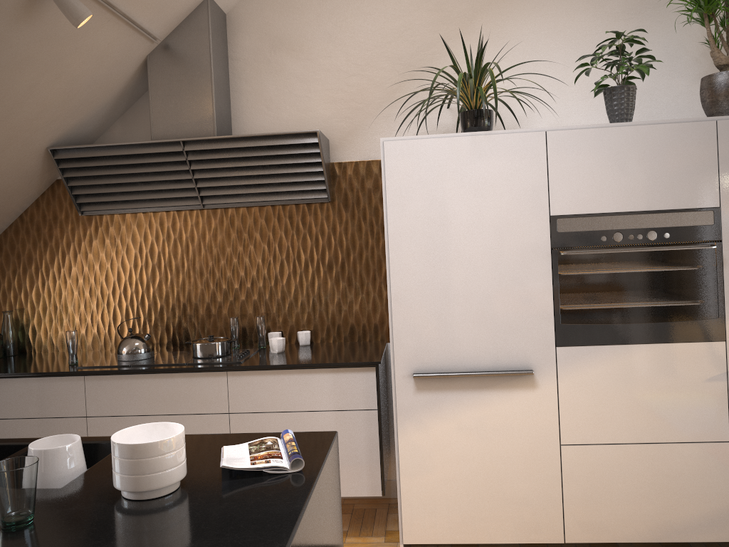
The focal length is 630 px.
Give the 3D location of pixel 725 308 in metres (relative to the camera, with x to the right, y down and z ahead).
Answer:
(1.60, 0.27, 2.81)

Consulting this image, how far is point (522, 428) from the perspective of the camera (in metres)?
2.89

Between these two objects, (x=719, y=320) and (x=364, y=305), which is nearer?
(x=719, y=320)

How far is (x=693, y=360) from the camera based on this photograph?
2822 millimetres

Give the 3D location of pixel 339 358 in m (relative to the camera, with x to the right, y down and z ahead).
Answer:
(-0.13, 0.57, 3.24)

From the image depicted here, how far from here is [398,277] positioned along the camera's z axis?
293 centimetres

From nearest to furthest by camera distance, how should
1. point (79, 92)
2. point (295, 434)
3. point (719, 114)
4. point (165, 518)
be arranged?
point (165, 518)
point (295, 434)
point (719, 114)
point (79, 92)

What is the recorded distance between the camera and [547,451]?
2.89 m

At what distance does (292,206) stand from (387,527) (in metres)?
1.86

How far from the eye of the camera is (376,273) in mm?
3726

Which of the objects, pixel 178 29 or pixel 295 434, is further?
pixel 178 29

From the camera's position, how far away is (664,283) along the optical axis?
2829mm

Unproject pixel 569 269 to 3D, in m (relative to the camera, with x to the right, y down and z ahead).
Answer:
(0.93, 0.10, 2.86)

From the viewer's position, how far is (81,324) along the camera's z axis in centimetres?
389

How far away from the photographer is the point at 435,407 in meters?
2.93

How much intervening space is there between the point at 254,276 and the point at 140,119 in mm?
1185

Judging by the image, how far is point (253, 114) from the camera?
3777mm

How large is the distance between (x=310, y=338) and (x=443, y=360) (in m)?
1.03

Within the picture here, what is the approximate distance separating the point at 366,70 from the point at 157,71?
1.18m

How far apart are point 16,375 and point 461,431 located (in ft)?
7.58

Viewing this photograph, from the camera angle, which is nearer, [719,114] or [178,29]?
[719,114]

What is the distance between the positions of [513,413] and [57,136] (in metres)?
2.83

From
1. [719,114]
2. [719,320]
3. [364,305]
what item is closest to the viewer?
[719,320]
